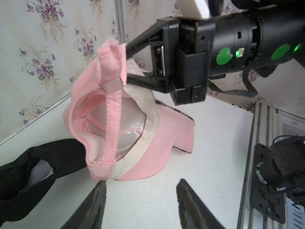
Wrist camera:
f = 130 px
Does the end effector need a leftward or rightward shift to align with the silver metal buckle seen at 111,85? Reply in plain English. It's left for the silver metal buckle seen at 111,85.
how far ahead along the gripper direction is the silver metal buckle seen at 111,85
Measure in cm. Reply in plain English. 4.6 cm.
